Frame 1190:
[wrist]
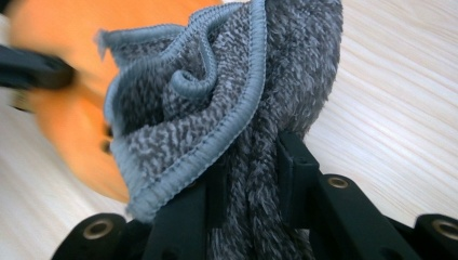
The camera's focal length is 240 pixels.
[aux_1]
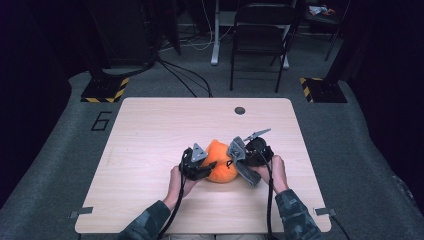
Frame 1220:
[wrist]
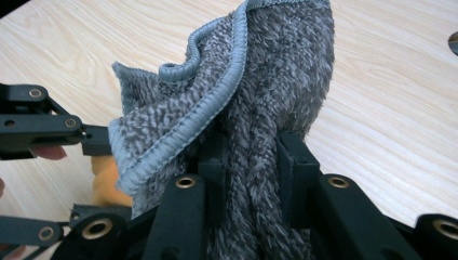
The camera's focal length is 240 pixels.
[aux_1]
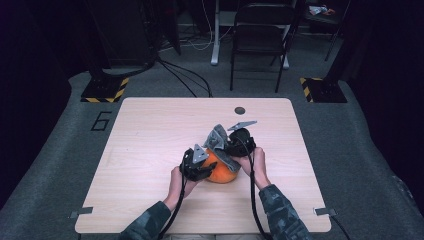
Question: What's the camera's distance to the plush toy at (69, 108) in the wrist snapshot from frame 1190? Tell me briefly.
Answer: 4.6 inches from the camera.

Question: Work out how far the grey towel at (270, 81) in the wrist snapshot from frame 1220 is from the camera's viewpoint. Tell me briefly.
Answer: Close to 3.7 inches.

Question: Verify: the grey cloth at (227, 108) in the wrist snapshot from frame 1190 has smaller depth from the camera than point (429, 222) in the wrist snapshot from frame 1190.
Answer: no

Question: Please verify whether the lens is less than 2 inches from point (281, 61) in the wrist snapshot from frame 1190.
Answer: no

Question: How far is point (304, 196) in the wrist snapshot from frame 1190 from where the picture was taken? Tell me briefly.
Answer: About 2.9 inches from the camera.

